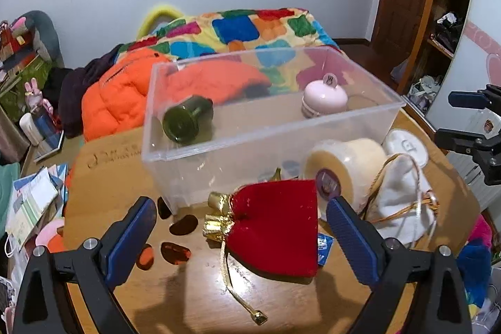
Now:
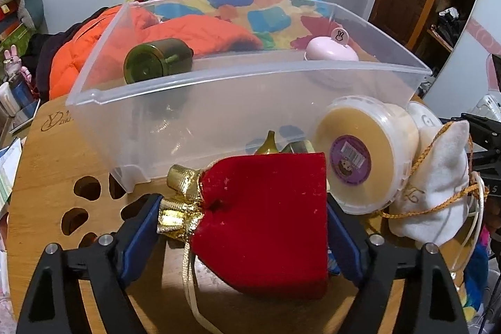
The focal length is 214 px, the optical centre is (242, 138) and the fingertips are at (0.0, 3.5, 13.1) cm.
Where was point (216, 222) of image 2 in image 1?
[242, 227]
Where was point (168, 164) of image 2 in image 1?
[205, 192]
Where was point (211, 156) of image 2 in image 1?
[235, 185]
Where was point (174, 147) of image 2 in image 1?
[211, 180]
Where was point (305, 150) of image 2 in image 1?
[300, 177]
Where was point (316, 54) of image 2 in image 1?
[311, 99]
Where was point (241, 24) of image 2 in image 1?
[250, 62]
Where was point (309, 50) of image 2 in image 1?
[306, 94]
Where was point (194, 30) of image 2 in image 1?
[211, 83]
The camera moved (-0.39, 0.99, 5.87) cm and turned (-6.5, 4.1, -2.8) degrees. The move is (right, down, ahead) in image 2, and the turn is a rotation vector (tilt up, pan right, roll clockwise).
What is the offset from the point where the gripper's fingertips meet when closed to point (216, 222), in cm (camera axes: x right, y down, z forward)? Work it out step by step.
In image 1: (242, 227)
Lens distortion: too large to triangulate
Estimated depth ≈ 9.3 cm
Right of the camera ≈ -1.2 cm
Down from the camera ≈ 3.9 cm
From the fingertips = (right, down, depth) - fingertips = (-1.2, 3.9, 9.3) - (0.0, 3.5, 13.1) = (-1.2, 0.4, -3.8) cm
Would the fingertips close on that exact spot? maybe
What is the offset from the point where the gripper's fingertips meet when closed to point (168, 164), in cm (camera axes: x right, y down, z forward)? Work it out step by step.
In image 1: (205, 192)
Lens distortion: small
Corrected for the turn = (205, 192) rotated by (6.5, -4.1, 2.8) degrees = (188, 165)
Disparity in x = 188 - 168 = 20 px
Pixels from centre = 188 - 242 = -54 px
Depth = (focal length · move right - pixels from centre · move ahead) / disparity = (214 · (-0.39) - (-54) · 5.87) / 20 = (-83.46 - (-316.98)) / 20 = 233.52 / 20 = 11.7 cm
Right of the camera ≈ -4.2 cm
Down from the camera ≈ 1.5 cm
From the fingertips = (right, down, depth) - fingertips = (-4.2, 1.5, 11.7) - (0.0, 3.5, 13.1) = (-4.2, -2.0, -1.4) cm
Would the fingertips close on that exact spot? no
